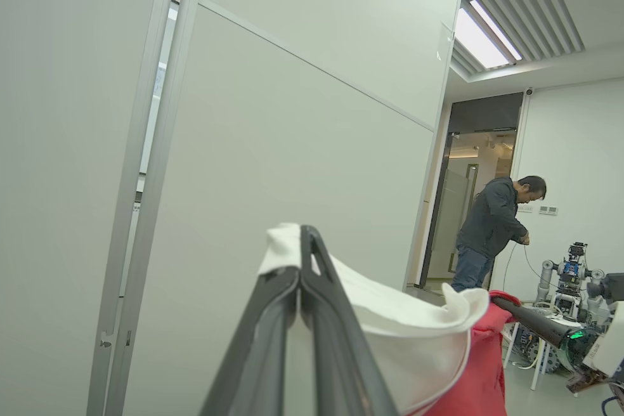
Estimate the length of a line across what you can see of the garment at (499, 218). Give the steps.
Physical size ≈ 59.7 cm
Endpoints: (483, 254), (514, 188)
Size in pixels = √((514 - 483)² + (254 - 188)²) = 73 px
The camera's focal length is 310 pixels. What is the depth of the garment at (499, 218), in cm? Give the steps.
Distance from the camera = focal length × physical size / size in pixels = 310 × 59.7 / 73 = 253.5 cm
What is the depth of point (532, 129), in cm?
338.7
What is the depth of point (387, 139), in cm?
113.9
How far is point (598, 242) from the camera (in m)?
2.92
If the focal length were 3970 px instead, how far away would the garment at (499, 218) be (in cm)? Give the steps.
Distance from the camera = focal length × physical size / size in pixels = 3970 × 59.7 / 73 = 3246.7 cm
